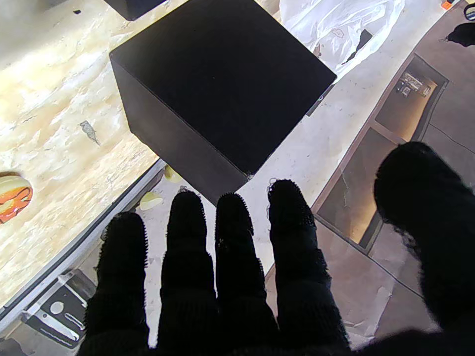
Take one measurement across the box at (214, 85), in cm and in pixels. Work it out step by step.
Physical size ≈ 14.2 cm
Edges: (148, 26), (279, 144)
Size in pixels = √((279 - 148)² + (144 - 26)²) = 176 px
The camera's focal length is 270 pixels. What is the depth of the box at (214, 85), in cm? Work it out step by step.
Distance = focal length × physical size / size in pixels = 270 × 14.2 / 176 = 21.8 cm
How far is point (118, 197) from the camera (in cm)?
51.0
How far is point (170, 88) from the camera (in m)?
0.21
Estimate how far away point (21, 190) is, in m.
0.21
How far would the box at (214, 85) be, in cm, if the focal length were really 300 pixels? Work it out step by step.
Distance = focal length × physical size / size in pixels = 300 × 14.2 / 176 = 24.2 cm
